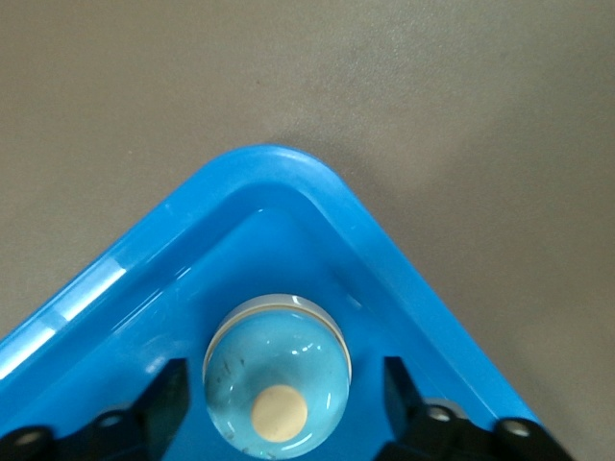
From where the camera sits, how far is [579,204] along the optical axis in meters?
0.176

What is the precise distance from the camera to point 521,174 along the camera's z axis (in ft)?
0.568

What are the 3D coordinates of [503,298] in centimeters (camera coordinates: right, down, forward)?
(9.3, 3.2, 17.8)

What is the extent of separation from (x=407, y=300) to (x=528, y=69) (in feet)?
0.399

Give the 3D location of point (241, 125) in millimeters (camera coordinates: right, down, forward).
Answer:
(-30, -47, 164)

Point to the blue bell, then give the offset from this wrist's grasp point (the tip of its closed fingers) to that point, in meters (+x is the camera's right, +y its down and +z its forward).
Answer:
(278,373), offset (-0.001, -0.009, -0.030)

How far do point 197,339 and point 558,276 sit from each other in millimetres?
175

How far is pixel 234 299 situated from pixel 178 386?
43 mm

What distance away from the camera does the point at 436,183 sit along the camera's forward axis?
0.172 meters

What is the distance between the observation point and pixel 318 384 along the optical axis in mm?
138

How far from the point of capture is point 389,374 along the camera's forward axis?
0.457ft

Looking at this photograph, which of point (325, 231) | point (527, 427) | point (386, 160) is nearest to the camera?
point (527, 427)

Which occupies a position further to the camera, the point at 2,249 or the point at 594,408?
the point at 594,408

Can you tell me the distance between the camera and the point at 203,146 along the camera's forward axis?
0.164 m

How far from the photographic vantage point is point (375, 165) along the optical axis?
0.555 ft

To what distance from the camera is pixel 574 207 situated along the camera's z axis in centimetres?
17.6

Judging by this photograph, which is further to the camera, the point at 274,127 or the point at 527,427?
the point at 274,127

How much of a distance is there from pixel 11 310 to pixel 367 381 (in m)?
0.167
